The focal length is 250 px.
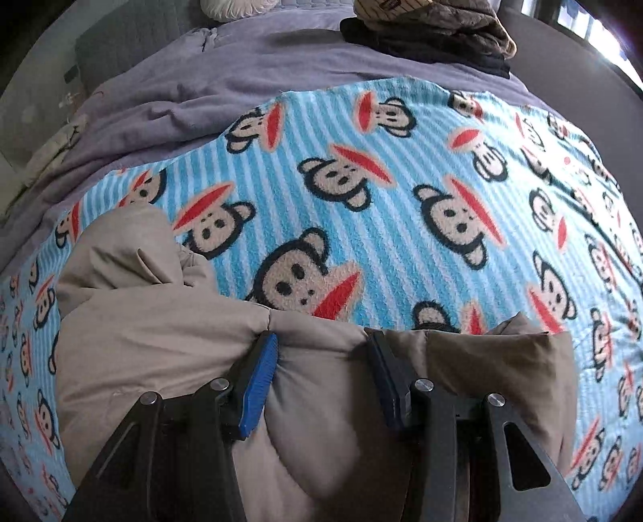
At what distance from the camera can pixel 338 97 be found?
0.24m

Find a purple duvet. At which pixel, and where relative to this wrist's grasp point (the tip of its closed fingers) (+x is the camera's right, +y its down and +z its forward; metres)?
[240, 88], offset (-0.127, -0.320, 0.156)

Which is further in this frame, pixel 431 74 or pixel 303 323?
pixel 431 74

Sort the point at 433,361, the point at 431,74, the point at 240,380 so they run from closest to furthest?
the point at 240,380, the point at 433,361, the point at 431,74

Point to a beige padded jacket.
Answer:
[160,321]

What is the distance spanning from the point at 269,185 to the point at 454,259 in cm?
16.7

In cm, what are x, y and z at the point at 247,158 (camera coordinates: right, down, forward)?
(-7.6, -11.5, 22.1)

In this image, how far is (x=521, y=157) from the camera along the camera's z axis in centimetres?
22.1

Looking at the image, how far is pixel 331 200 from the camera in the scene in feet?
0.64

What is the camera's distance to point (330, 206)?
0.19 meters

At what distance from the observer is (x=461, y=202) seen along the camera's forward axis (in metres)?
0.19

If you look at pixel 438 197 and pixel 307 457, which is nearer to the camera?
pixel 307 457

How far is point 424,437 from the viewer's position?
0.162 feet

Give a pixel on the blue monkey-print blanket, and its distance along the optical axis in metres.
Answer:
(402,209), 0.186 metres

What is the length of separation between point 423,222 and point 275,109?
0.21 meters

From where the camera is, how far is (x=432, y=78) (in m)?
0.30

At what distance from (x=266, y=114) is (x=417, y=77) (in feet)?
0.91

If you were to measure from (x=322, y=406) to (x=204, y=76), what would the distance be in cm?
55.8

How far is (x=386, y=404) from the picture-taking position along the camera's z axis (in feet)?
0.24

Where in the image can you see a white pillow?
(237, 8)

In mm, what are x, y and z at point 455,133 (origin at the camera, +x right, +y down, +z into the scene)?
(150, -159, 219)
